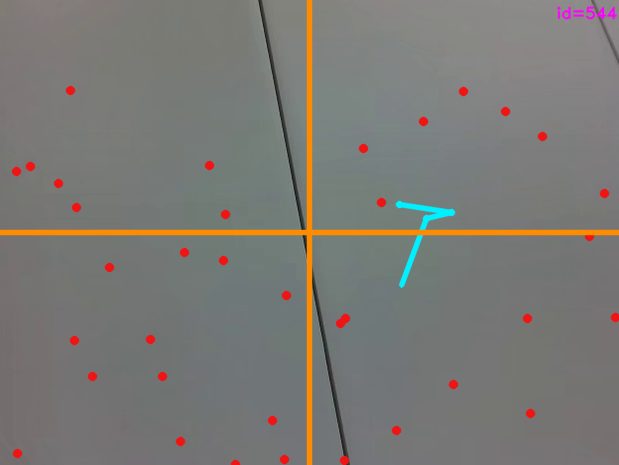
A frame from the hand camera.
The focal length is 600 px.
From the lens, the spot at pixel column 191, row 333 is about thirty-nine centimetres away.
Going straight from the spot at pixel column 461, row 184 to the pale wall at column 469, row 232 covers four centimetres.
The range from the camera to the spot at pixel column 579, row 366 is forty-three centimetres.
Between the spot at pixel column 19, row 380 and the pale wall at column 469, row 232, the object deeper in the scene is the pale wall at column 469, row 232.
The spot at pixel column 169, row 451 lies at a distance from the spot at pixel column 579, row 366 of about twenty-nine centimetres.
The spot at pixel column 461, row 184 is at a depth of forty-six centimetres.
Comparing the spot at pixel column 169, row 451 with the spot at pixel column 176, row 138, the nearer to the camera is the spot at pixel column 169, row 451.
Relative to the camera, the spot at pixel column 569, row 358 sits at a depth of forty-three centimetres.
